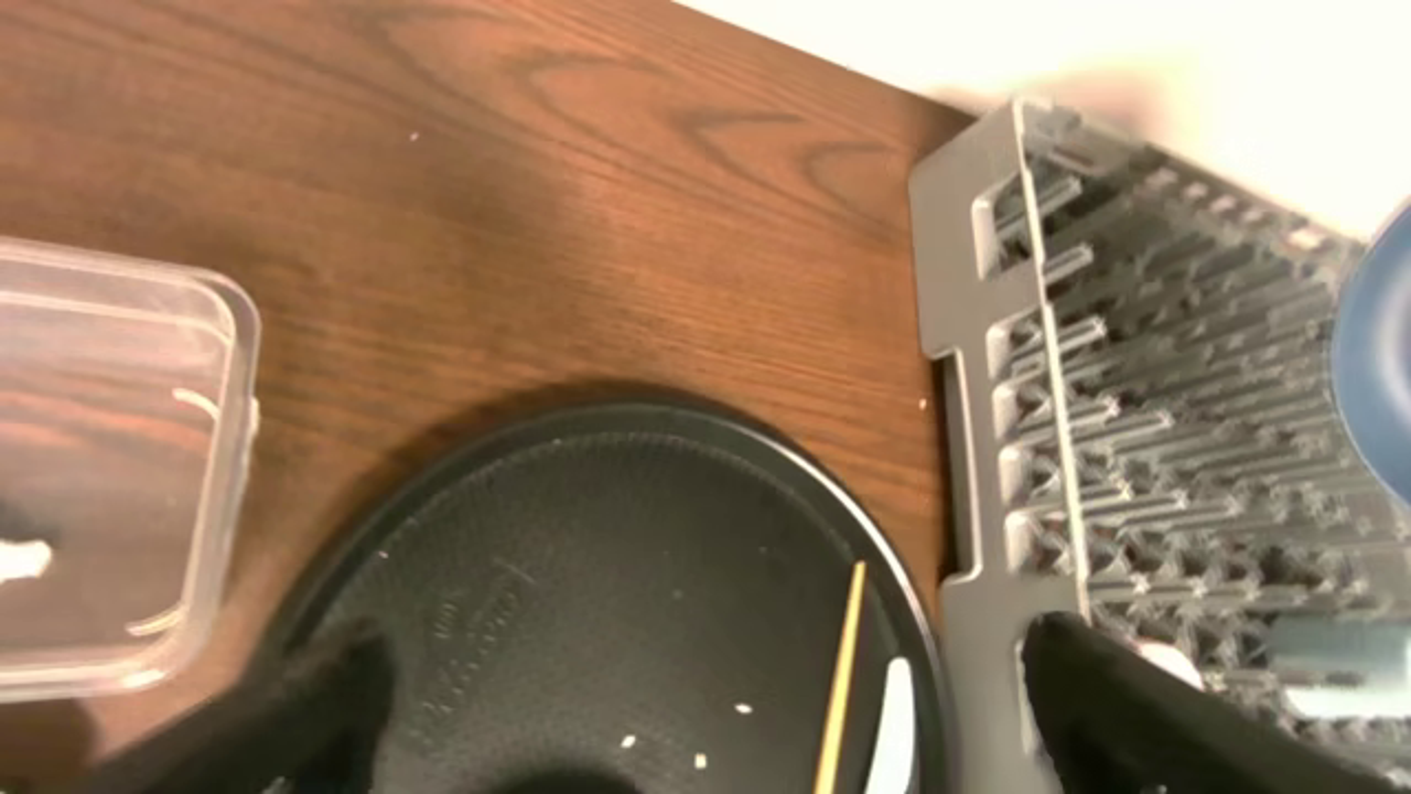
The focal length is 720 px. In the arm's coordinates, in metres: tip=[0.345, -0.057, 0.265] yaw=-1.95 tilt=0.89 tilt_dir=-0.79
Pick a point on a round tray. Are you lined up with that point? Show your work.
Round tray: pixel (596, 576)
Going straight down, the gripper lands at: (443, 647)
Error right in the image ≈ 0.070 m
Error up in the image ≈ 0.035 m
Image right, in the arm's axes = (cos(yaw), sin(yaw)) = (cos(-1.95), sin(-1.95)) = (-0.370, -0.929)
Image up, in the arm's axes = (-sin(yaw), cos(yaw)) = (0.929, -0.370)
Move = error right × image right + error up × image up = 0.070 × (-0.370, -0.929) + 0.035 × (0.929, -0.370) = (0.007, -0.078) m
Target = tip + move = (0.345, -0.057) + (0.007, -0.078) = (0.352, -0.135) m
Distance to move = √(0.007² + (-0.078)²) = 0.078 m
Lined up (within 0.02 m)? 0.078 ≥ 0.02, so no
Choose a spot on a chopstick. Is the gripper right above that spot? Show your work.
Chopstick: pixel (830, 750)
Going straight down, the gripper lands at: (443, 647)
Error right in the image ≈ 0.206 m
Error up in the image ≈ -0.052 m
Image right, in the arm's axes = (cos(yaw), sin(yaw)) = (cos(-1.95), sin(-1.95)) = (-0.370, -0.929)
Image up, in the arm's axes = (-sin(yaw), cos(yaw)) = (0.929, -0.370)
Move = error right × image right + error up × image up = 0.206 × (-0.370, -0.929) + (-0.052) × (0.929, -0.370) = (-0.125, -0.172) m
Target = tip + move = (0.345, -0.057) + (-0.125, -0.172) = (0.220, -0.229) m
Distance to move = √((-0.125)² + (-0.172)²) = 0.213 m
Lined up (within 0.02 m)? 0.213 ≥ 0.02, so no
